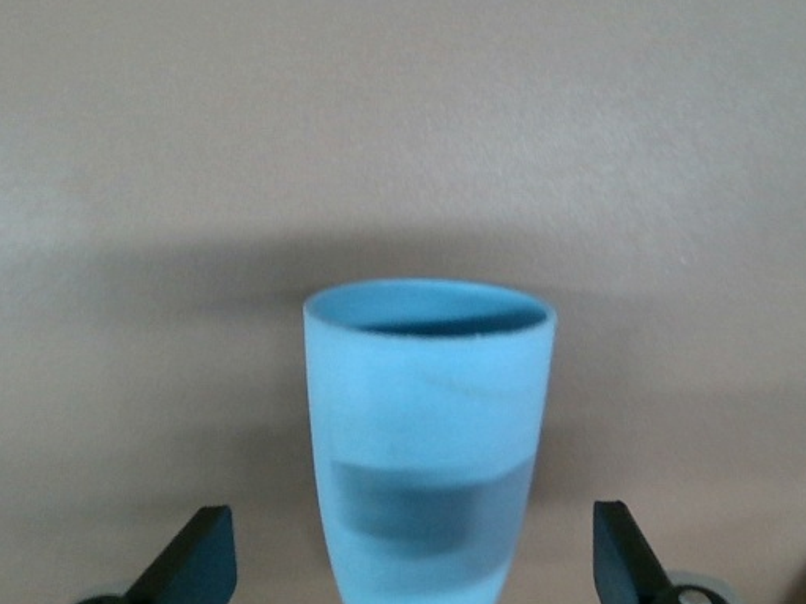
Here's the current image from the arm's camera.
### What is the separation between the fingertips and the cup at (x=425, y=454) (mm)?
16 millimetres

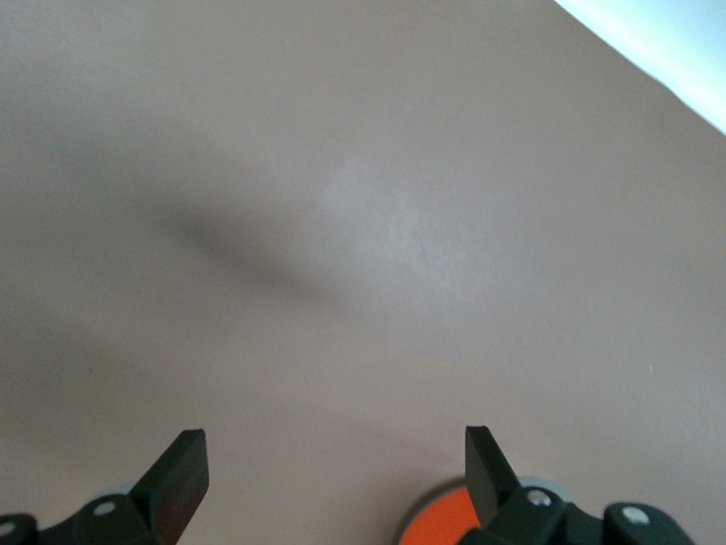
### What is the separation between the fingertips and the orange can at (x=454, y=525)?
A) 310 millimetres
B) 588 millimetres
A) 310 millimetres

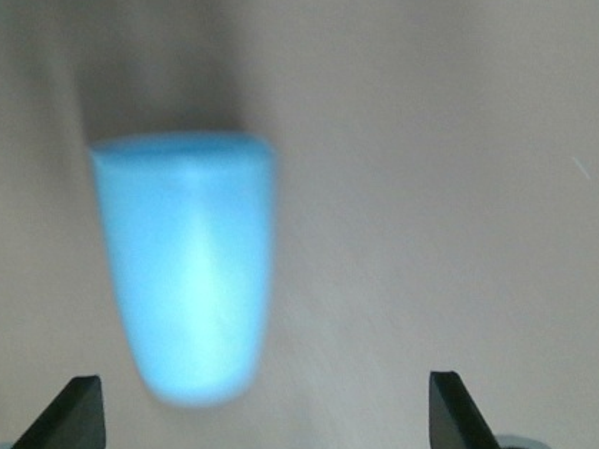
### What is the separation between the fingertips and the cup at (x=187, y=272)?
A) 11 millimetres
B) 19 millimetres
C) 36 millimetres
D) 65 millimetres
D) 65 millimetres

